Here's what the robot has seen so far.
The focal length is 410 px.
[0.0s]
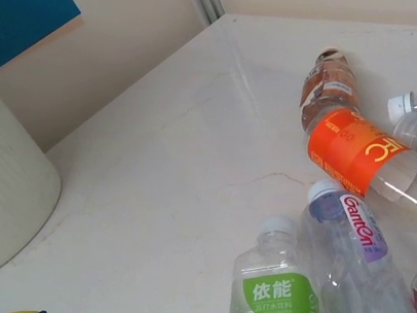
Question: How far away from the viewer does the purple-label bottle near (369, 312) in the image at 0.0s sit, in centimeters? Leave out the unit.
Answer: 22.6

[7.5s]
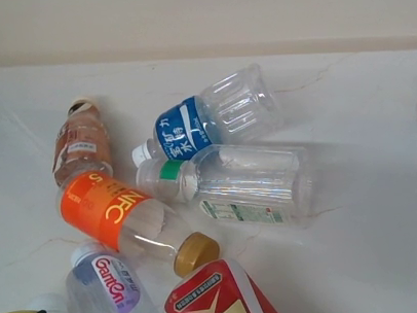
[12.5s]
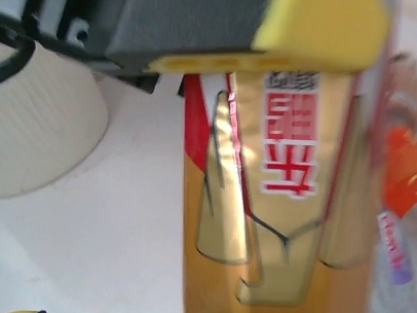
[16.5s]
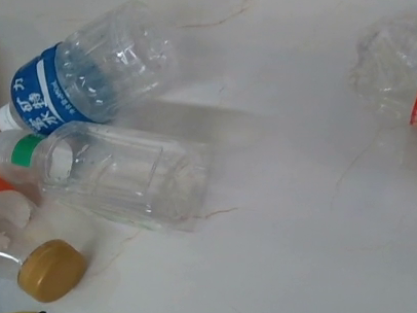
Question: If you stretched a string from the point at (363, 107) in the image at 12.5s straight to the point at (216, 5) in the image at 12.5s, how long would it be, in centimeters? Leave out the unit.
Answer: 5.0

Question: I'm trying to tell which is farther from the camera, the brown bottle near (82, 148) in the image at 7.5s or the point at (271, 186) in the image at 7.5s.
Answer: brown bottle near (82, 148) in the image at 7.5s

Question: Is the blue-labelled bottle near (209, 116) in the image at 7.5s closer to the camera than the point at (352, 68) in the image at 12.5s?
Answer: no

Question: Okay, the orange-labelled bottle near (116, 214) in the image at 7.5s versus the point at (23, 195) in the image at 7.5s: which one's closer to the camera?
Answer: orange-labelled bottle near (116, 214) in the image at 7.5s

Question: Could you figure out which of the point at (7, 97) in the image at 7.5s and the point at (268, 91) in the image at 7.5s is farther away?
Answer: point at (7, 97) in the image at 7.5s

